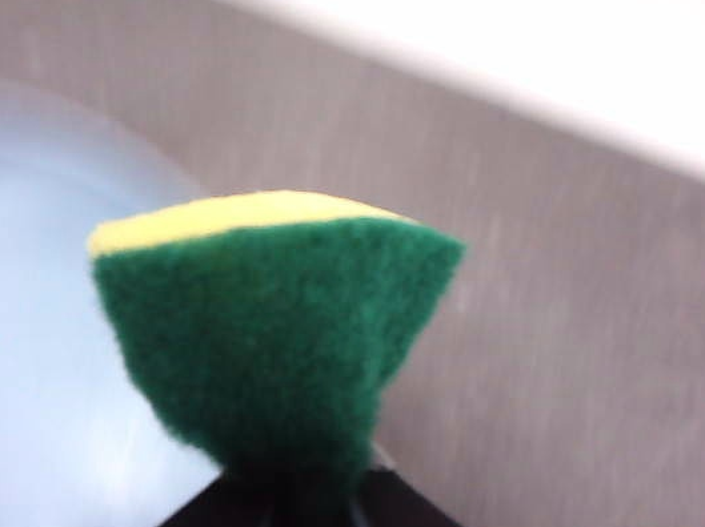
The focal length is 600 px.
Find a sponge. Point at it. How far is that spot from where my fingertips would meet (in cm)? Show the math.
Where the fingertips would meet: pixel (306, 426), depth ≈ 13.4 cm
Sponge: pixel (267, 312), depth ≈ 8.2 cm
Ahead = object depth − fingertip depth = 8.2 − 13.4 = -5.2 cm
Right of the fingertips ≈ -0.5 cm
Down from the fingertips ≈ -2.6 cm
Distance = √(ahead² + right² + down²) = √((-5.2)² + (-0.5)² + (-2.6)²) = 5.8 cm
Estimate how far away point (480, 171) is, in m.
0.578
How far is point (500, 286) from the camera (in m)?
0.495
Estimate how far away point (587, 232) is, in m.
0.556
